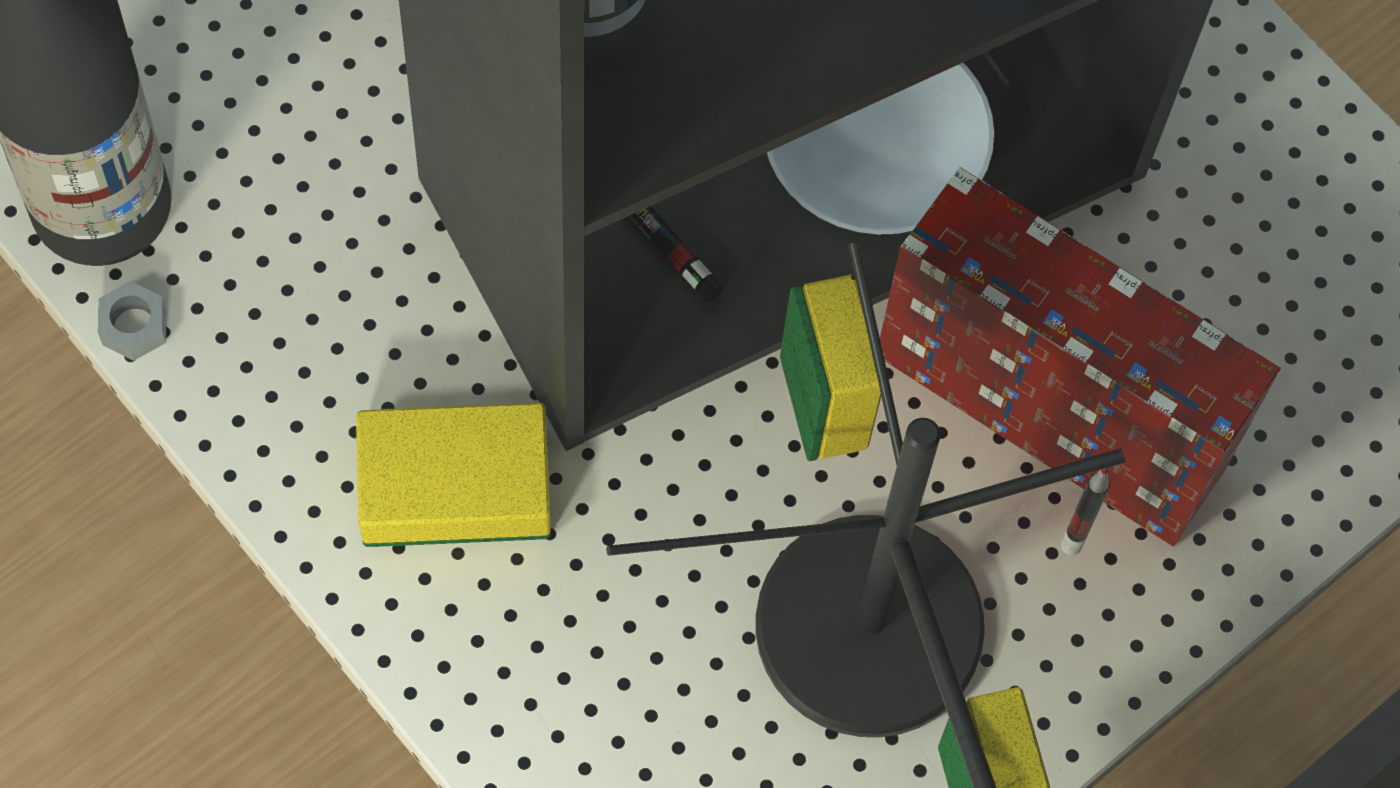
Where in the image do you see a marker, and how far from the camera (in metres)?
(1085,513), 1.747 metres

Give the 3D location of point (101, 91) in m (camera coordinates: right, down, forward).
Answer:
(-0.333, -0.168, 1.750)

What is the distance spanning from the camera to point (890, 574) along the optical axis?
1.747m

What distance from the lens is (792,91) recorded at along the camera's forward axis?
164.9 centimetres

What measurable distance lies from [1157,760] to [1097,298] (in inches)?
31.56

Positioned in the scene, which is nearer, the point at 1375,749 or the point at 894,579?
the point at 1375,749

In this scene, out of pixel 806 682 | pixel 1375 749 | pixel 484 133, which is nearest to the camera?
pixel 1375 749

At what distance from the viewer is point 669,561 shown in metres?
1.879

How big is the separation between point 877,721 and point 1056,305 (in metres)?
0.267

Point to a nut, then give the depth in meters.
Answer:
(126, 302), 1.916 meters

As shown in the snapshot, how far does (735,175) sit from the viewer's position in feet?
6.435

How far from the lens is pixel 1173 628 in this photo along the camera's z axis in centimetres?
187.4

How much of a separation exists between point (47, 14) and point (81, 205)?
0.189 meters

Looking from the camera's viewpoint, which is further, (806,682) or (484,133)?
(806,682)

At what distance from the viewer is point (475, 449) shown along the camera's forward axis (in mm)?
1857

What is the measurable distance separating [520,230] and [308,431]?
0.842ft

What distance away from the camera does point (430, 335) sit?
75.89 inches

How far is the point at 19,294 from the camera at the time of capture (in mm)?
2599

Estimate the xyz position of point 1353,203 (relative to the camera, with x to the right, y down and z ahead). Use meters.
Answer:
(0.412, -0.120, 1.983)
